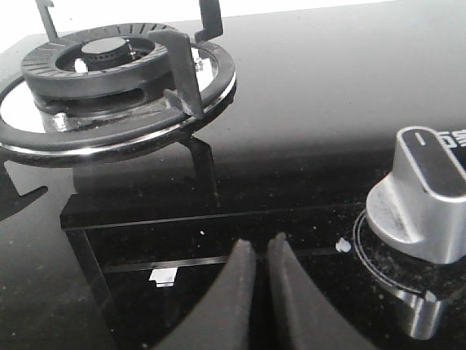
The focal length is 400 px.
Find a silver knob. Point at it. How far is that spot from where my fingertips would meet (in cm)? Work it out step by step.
Where the fingertips would meet: at (259, 270), depth ≈ 11.6 cm
Silver knob: at (427, 197), depth ≈ 12.6 cm
Ahead = object depth - fingertip depth = 12.6 - 11.6 = 1.0 cm
Right of the fingertips ≈ 5.2 cm
Down from the fingertips ≈ -2.0 cm
Distance = sqrt(ahead^2 + right^2 + down^2) = sqrt(1.0^2 + 5.2^2 + (-2.0)^2) = 5.7 cm
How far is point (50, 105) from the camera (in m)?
0.29
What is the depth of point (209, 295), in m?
0.08
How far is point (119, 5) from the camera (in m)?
0.55
